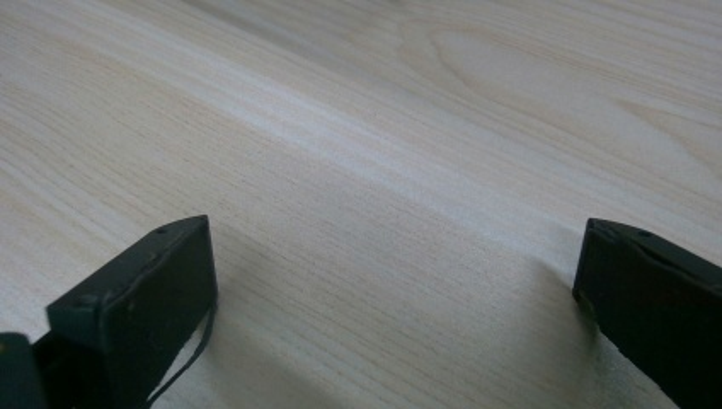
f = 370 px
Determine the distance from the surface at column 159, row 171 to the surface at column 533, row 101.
Estimated: 0.126 meters.
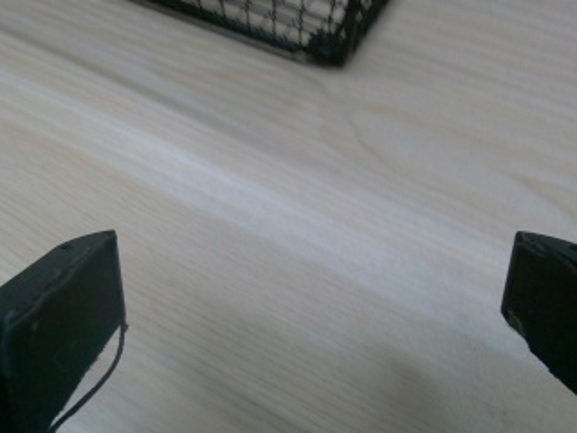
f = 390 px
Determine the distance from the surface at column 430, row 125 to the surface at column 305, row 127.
Estimated: 0.053 meters.
